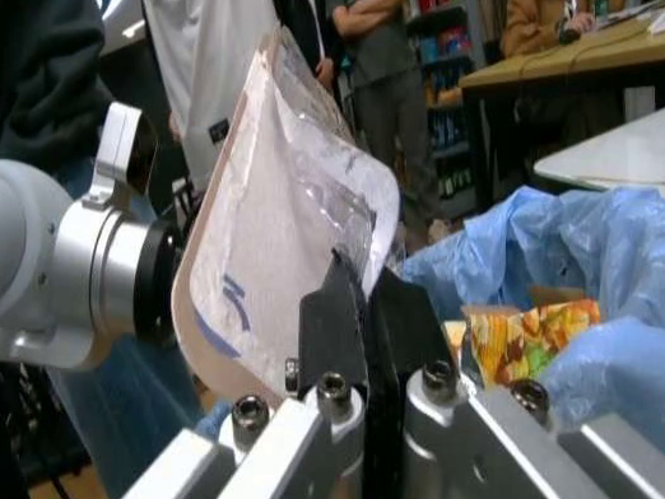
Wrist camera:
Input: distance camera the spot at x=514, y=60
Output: approximately 172.0 cm
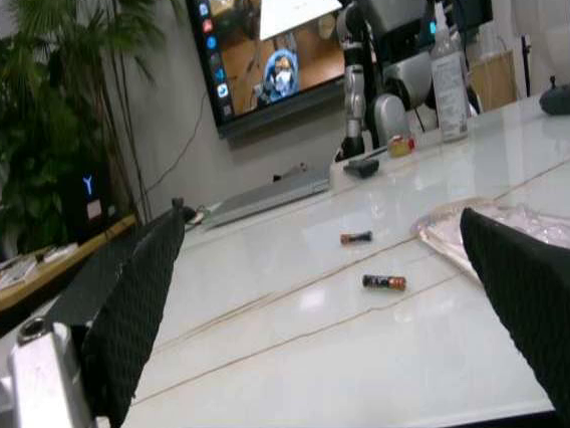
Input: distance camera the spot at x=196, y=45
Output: approximately 234.1 cm
